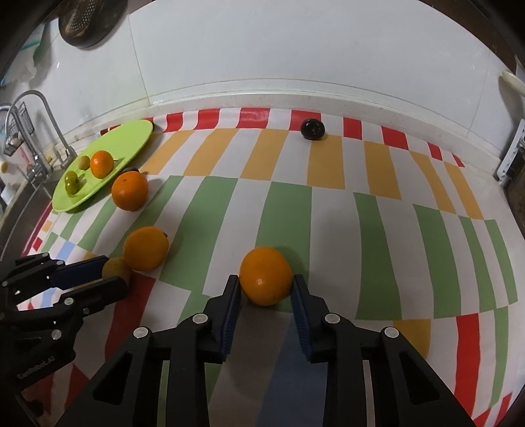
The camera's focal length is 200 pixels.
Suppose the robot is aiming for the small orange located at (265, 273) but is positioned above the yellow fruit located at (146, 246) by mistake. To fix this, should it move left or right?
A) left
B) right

B

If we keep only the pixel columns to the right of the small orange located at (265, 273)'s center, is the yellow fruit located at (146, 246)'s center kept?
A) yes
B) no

B

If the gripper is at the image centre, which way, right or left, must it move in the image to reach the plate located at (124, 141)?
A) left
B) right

A

